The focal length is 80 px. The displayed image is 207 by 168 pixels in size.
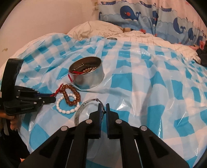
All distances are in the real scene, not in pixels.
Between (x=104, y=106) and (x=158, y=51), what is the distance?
46.6 centimetres

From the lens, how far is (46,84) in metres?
0.226

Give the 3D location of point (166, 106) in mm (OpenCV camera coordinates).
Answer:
(139, 44, 132)

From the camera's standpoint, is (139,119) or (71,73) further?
(71,73)

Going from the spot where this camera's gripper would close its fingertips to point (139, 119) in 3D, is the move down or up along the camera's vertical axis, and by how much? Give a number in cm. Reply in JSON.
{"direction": "down", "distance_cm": 2.6}

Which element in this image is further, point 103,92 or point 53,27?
point 53,27

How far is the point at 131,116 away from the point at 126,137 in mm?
92

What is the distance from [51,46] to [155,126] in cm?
58.5

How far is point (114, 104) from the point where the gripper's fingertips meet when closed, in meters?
0.039

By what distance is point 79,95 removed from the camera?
7.40 inches

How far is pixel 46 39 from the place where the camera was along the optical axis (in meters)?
0.310

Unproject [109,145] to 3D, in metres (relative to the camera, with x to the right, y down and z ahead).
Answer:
(0.008, 0.090, 0.097)

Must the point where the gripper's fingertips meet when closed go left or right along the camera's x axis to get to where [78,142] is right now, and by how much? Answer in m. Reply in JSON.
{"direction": "left", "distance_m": 0.021}

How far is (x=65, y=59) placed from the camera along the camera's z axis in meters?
0.321

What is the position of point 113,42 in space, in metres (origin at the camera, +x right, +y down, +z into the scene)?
(0.072, -0.326, 0.527)

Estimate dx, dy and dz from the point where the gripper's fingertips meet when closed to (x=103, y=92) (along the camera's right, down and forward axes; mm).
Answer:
(-2, -24, 61)

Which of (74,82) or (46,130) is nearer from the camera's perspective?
(46,130)

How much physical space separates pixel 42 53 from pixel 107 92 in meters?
0.430

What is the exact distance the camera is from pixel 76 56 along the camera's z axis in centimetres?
33.4

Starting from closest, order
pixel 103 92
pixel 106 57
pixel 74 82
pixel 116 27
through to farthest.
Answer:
pixel 103 92 < pixel 74 82 < pixel 106 57 < pixel 116 27

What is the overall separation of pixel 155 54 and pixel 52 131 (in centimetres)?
52.6

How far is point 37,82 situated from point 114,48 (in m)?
0.427

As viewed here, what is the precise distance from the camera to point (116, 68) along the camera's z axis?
0.259m

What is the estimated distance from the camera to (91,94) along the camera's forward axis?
0.194m

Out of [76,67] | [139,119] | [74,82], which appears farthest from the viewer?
[76,67]

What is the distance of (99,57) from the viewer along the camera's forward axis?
13.05 inches

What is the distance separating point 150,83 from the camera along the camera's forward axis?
183mm
